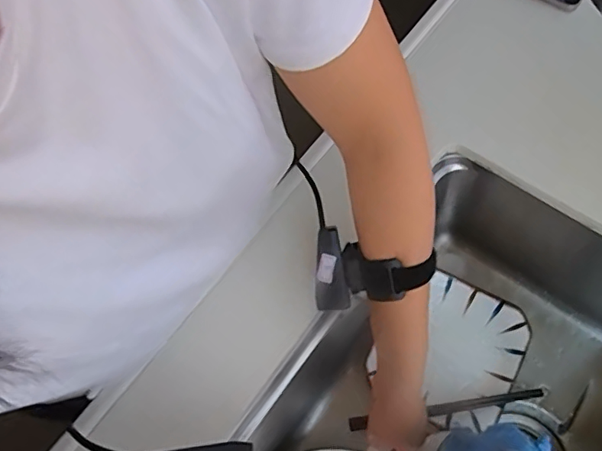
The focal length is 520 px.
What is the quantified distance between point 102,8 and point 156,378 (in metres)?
0.345

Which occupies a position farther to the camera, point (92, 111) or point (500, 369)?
point (500, 369)

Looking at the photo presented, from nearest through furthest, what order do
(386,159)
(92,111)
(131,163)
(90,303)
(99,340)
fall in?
(92,111)
(131,163)
(90,303)
(99,340)
(386,159)

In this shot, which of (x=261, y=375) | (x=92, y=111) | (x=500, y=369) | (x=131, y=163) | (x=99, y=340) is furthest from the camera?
(x=500, y=369)

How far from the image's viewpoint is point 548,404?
64.0cm

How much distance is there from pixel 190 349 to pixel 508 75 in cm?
51.5

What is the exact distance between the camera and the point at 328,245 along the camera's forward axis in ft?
1.441

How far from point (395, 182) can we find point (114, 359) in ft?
0.724

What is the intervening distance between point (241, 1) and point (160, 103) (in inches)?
2.46

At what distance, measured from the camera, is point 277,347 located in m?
0.490

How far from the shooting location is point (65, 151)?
0.223 m

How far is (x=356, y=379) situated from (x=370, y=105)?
1.393 feet

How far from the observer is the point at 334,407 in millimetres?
659

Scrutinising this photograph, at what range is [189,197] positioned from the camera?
0.989ft

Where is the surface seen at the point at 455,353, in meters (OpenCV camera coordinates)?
(0.206, 0.171, 0.659)

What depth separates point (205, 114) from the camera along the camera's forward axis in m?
0.268

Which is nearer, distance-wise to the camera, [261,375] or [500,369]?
[261,375]

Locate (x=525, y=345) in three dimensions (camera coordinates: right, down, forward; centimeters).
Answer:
(29.2, 15.7, 62.9)

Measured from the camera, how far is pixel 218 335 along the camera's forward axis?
1.639 feet

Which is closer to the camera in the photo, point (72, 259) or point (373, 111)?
point (72, 259)

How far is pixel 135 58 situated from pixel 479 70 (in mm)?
563

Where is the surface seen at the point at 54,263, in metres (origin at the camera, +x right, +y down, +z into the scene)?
(-0.105, 0.017, 0.250)

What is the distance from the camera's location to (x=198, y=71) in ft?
0.822
